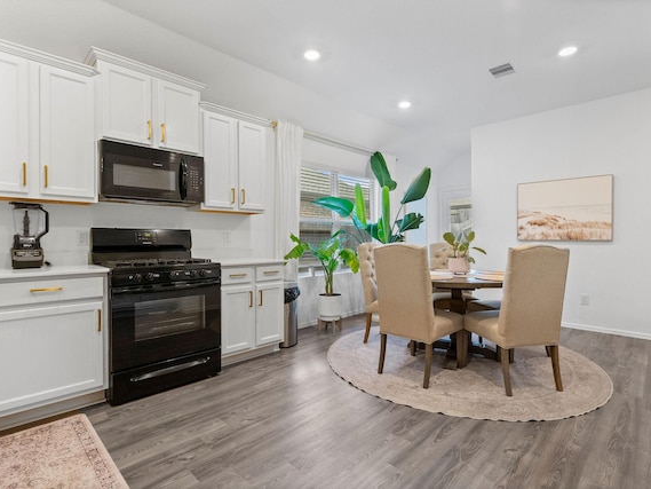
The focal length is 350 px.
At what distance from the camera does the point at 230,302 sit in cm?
327

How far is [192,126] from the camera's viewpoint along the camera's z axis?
3.24m

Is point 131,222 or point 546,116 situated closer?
point 131,222

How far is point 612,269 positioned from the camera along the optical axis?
4.24m

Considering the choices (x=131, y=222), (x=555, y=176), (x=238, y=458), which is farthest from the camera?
(x=555, y=176)

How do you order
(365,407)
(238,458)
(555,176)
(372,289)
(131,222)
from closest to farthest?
1. (238,458)
2. (365,407)
3. (131,222)
4. (372,289)
5. (555,176)

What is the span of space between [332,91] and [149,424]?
3736mm

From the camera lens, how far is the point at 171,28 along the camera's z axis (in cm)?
301

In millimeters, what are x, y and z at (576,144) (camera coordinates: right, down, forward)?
(3290, -1303, 4496)

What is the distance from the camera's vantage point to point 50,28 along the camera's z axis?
267 centimetres

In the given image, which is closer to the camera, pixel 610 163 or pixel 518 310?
pixel 518 310

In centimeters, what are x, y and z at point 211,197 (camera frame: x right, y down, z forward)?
(-109, -45, 344)

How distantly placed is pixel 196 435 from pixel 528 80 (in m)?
4.60

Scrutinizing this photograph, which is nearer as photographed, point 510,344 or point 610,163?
point 510,344

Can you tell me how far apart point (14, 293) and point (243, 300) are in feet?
5.26

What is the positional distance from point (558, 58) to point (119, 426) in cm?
482

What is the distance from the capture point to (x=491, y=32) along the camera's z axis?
3.00 metres

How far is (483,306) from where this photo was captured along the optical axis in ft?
11.2

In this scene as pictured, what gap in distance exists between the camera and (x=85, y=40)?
282 centimetres

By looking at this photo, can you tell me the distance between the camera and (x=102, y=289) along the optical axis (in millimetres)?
2560

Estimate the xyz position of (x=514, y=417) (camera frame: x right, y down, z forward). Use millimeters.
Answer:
(1225, 1119, 2237)

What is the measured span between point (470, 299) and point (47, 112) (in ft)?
13.2

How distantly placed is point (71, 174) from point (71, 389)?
1.50 metres
